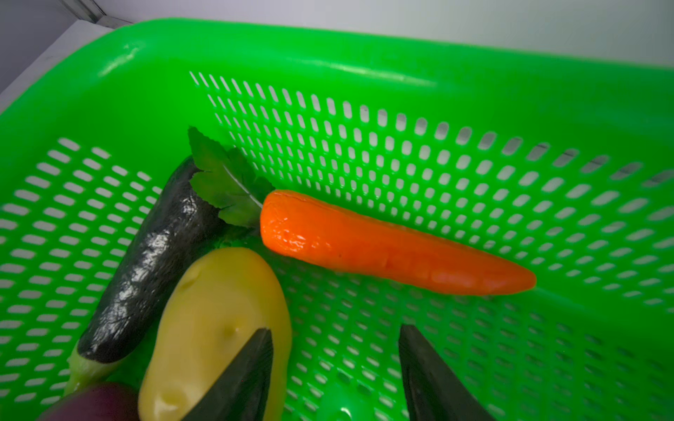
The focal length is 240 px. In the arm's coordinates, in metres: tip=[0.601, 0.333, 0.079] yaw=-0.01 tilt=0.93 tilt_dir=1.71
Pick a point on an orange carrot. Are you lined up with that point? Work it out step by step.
Orange carrot: at (394, 251)
Spot straight below the gripper: (346, 333)
Offset right in the image: about 0.030 m
Offset up in the image: about 0.036 m
Image right, in the arm's axes = (cos(yaw), sin(yaw)) = (cos(-0.01), sin(-0.01)) = (1.000, -0.010)
Image up, in the arm's axes = (-sin(yaw), cos(yaw)) = (0.010, 1.000)
Move = offset right * image right + offset up * image up = 0.030 * (1.000, -0.010) + 0.036 * (0.010, 1.000) = (0.030, 0.036) m
Goal = tip + move = (0.601, 0.333) + (0.030, 0.036) = (0.631, 0.369) m
Distance to move = sqrt(0.030^2 + 0.036^2) = 0.047 m
Lined up (within 0.02 m)? 0.047 >= 0.02, so no
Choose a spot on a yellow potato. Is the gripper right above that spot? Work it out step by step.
Yellow potato: at (215, 313)
Spot straight below the gripper: (346, 333)
Offset right in the image: about -0.050 m
Offset up in the image: about 0.009 m
Image right, in the arm's axes = (cos(yaw), sin(yaw)) = (cos(-0.01), sin(-0.01)) = (1.000, -0.010)
Image up, in the arm's axes = (-sin(yaw), cos(yaw)) = (0.010, 1.000)
Move = offset right * image right + offset up * image up = -0.050 * (1.000, -0.010) + 0.009 * (0.010, 1.000) = (-0.050, 0.009) m
Goal = tip + move = (0.601, 0.333) + (-0.050, 0.009) = (0.551, 0.342) m
Distance to move = sqrt((-0.050)^2 + 0.009^2) = 0.051 m
Lined up (within 0.02 m)? 0.051 >= 0.02, so no
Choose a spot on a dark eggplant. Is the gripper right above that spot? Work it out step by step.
Dark eggplant: at (153, 262)
Spot straight below the gripper: (346, 333)
Offset right in the image: about -0.110 m
Offset up in the image: about 0.037 m
Image right, in the arm's axes = (cos(yaw), sin(yaw)) = (cos(-0.01), sin(-0.01)) = (1.000, -0.010)
Image up, in the arm's axes = (-sin(yaw), cos(yaw)) = (0.010, 1.000)
Move = offset right * image right + offset up * image up = -0.110 * (1.000, -0.010) + 0.037 * (0.010, 1.000) = (-0.110, 0.038) m
Goal = tip + move = (0.601, 0.333) + (-0.110, 0.038) = (0.491, 0.371) m
Distance to move = sqrt((-0.110)^2 + 0.038^2) = 0.116 m
Lined up (within 0.02 m)? 0.116 >= 0.02, so no
